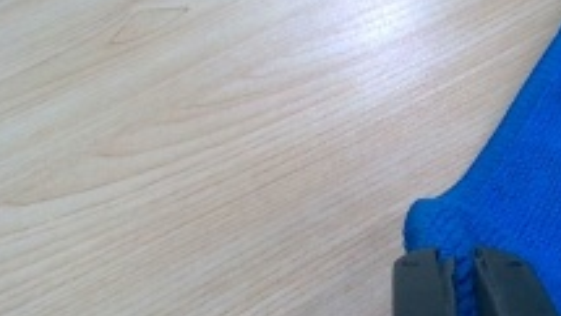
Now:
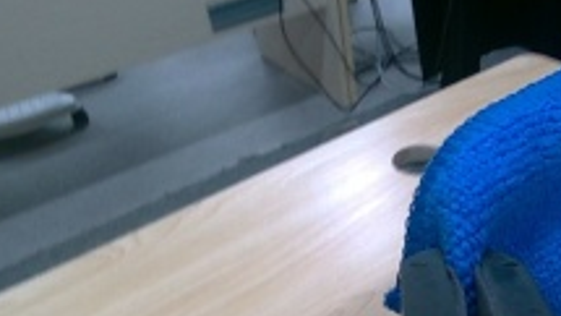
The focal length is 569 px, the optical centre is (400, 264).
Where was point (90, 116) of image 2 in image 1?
out of view
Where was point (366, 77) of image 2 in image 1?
out of view
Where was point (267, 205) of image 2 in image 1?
out of view
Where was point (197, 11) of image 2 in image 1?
out of view
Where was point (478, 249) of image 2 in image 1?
moved
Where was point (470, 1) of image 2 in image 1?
out of view
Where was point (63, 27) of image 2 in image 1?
out of view
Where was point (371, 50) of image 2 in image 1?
out of view
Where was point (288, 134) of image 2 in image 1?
out of view
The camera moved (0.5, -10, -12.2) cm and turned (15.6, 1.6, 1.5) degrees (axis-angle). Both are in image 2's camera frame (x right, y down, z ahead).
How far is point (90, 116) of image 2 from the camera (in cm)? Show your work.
Match in image 1: out of view, so can't triangulate
Depth by eye ≈ 179.3 cm
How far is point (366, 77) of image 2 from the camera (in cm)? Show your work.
Match in image 1: out of view, so can't triangulate
Depth by eye ≈ 192.2 cm
